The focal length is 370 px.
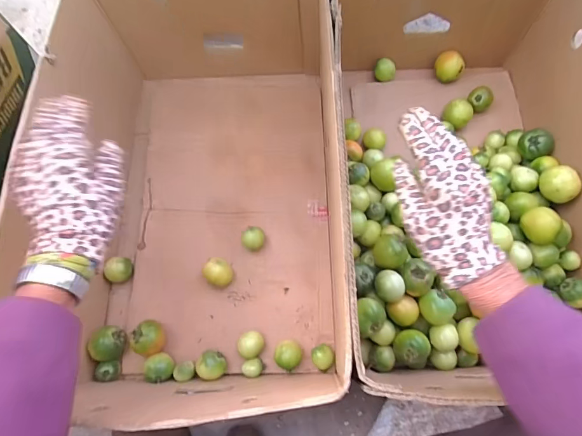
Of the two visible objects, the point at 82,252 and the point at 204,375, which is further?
the point at 204,375

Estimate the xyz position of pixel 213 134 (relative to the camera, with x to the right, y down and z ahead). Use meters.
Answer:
(-0.132, -0.144, 0.644)

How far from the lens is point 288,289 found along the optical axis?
548 millimetres

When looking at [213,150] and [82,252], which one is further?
[213,150]

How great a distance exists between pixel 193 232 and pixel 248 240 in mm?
94

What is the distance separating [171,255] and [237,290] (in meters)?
0.116

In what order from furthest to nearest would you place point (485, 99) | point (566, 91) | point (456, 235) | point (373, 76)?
point (373, 76), point (485, 99), point (566, 91), point (456, 235)

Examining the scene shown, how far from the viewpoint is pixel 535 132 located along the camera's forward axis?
539 millimetres

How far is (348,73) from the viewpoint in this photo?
2.204 feet

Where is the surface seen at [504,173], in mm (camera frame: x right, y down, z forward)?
(304, -64, 508)

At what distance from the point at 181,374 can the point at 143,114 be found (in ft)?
1.411

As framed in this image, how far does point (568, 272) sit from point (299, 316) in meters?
0.382

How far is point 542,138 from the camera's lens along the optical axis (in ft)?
1.727

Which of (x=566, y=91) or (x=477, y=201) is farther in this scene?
(x=566, y=91)

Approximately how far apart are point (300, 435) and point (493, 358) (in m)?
0.301

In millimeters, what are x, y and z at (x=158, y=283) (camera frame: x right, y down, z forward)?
(-195, 97, 563)

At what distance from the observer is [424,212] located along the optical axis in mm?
307

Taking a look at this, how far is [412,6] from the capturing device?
1.983 feet

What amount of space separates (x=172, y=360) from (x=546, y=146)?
61.2 centimetres

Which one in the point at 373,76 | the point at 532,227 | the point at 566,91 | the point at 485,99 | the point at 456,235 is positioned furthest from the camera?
the point at 373,76

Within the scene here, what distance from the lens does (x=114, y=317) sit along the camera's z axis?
1.836ft

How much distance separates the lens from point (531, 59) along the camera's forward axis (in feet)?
1.865

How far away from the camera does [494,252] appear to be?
30.0 centimetres
